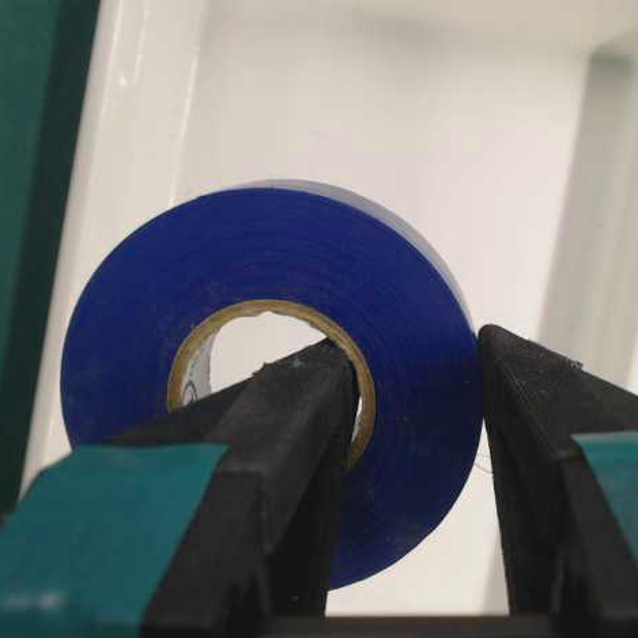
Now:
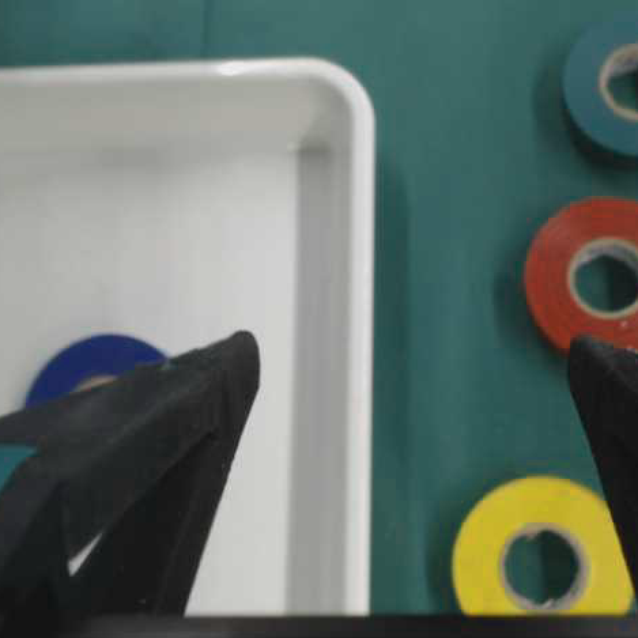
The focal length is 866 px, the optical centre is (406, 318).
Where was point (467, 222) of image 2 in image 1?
out of view
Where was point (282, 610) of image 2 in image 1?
[486, 567]
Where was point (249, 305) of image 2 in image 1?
[501, 234]
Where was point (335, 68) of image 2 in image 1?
out of view
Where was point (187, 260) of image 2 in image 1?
[437, 166]
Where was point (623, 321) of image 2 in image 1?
out of view
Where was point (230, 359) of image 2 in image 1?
on the gripper
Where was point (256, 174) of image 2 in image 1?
[534, 75]
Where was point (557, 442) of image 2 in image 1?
out of view
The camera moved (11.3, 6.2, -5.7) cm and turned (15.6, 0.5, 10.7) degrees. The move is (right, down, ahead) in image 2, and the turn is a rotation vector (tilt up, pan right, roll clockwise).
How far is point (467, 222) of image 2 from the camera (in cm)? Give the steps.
In image 1: out of view, so can't triangulate
Depth by eye: about 41.3 cm
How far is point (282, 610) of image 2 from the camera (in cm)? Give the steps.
In image 1: (486, 567)
Lens distortion: small
Corrected for the turn = (486, 567) rotated by (-15.6, -0.5, -10.7) degrees = (562, 827)
Disparity in x = 562 - 282 = 280 px
Pixels from centre = 562 - 406 = 156 px
Depth = (focal length * move right - pixels from centre * move ahead) / disparity = (866 * 11.3 - 156 * (-5.7)) / 280 = (9785.8 - (-889.2)) / 280 = 10675 / 280 = 38.1 cm
